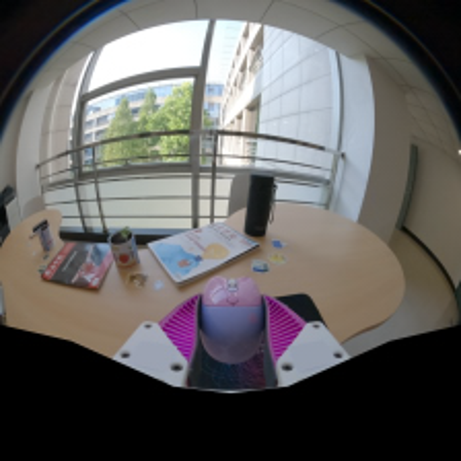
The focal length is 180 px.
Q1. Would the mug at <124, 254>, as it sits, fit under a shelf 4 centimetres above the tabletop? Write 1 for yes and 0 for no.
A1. 0

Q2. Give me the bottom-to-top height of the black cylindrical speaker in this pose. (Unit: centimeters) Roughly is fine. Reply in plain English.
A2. I'd say 20 centimetres.

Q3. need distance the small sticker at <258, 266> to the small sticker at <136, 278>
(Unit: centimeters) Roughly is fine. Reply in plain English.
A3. Just about 32 centimetres.

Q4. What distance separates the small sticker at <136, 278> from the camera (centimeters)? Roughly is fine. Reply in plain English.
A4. It's about 39 centimetres away.

